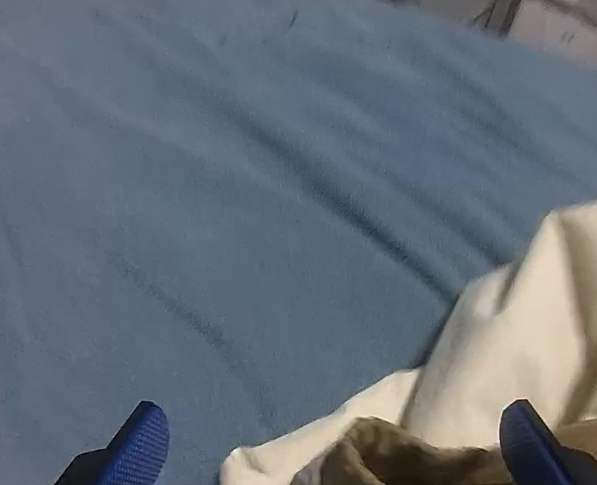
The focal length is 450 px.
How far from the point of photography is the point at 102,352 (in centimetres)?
23.4

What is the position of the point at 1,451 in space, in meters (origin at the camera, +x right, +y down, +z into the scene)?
(-0.163, 0.106, 0.187)

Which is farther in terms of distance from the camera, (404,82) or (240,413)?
(404,82)

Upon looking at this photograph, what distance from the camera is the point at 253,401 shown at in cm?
22.8

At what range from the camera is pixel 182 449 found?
8.17 inches

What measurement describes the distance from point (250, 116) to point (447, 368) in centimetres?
27.8

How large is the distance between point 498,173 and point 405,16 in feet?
1.264

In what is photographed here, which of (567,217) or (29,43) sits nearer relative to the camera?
(567,217)

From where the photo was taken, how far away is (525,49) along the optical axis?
676 mm

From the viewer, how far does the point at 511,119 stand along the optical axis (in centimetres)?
46.2

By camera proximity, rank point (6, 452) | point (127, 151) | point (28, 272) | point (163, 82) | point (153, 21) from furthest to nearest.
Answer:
point (153, 21)
point (163, 82)
point (127, 151)
point (28, 272)
point (6, 452)

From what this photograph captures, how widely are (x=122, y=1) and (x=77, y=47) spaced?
16.3 centimetres

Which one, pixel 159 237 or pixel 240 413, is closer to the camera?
pixel 240 413

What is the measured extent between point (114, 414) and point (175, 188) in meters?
0.167

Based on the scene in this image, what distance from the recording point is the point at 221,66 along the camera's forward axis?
1.453 feet

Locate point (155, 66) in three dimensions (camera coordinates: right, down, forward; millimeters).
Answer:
(-150, -184, 432)

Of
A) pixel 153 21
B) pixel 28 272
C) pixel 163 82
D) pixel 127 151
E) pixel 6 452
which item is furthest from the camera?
pixel 153 21

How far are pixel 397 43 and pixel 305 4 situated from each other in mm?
155

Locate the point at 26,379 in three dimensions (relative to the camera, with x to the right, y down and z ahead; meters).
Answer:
(-0.156, 0.073, 0.215)

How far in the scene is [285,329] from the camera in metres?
0.260

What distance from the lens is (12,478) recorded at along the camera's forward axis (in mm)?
179

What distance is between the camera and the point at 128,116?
37.0 cm

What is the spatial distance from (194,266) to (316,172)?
0.125m
